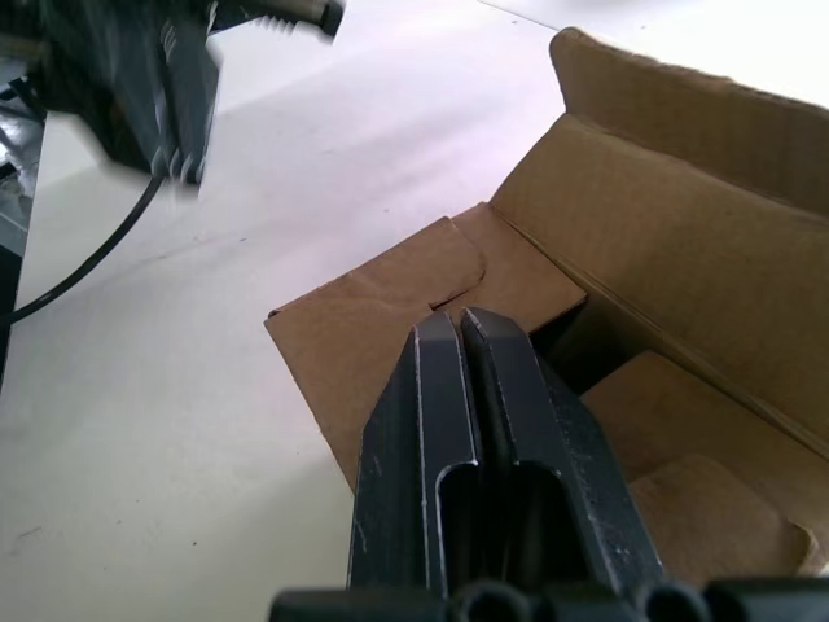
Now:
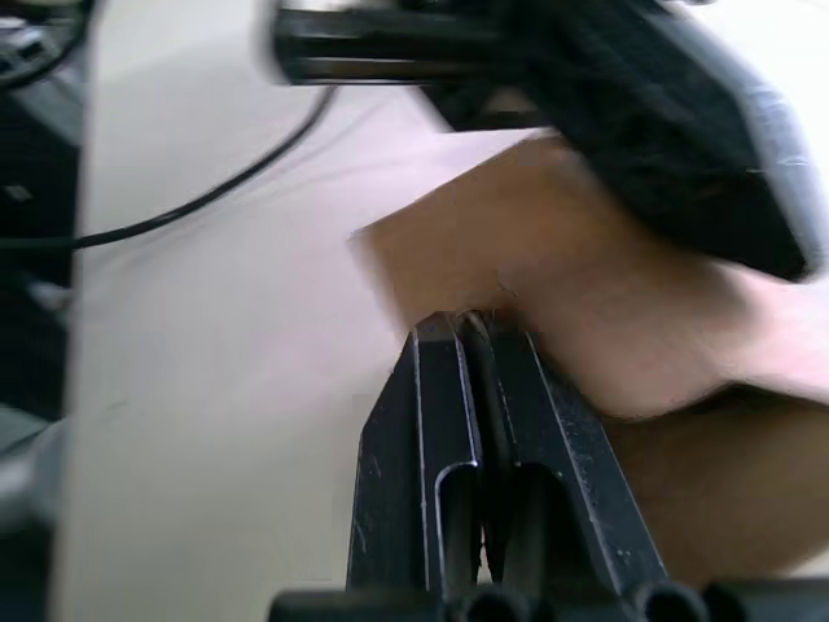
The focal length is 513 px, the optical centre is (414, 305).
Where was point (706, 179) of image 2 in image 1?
moved
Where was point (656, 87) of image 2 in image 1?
moved
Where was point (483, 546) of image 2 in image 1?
on the gripper
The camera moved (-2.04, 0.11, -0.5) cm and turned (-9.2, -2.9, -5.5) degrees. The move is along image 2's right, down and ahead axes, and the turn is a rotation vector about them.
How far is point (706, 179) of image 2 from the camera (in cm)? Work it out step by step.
Match in image 1: it moved, so can't triangulate
Estimated depth: about 8.5 cm
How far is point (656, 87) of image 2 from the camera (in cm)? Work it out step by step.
Match in image 1: it moved, so can't triangulate
Estimated depth: about 8.6 cm
